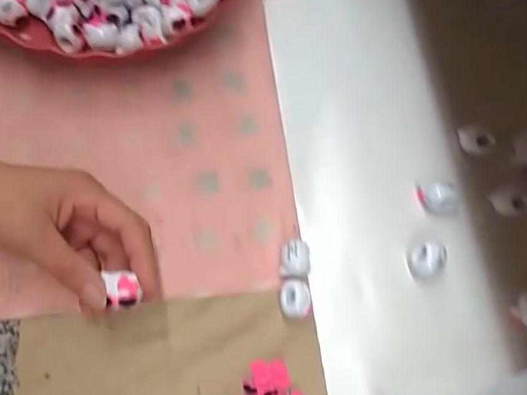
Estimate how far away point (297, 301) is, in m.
0.33
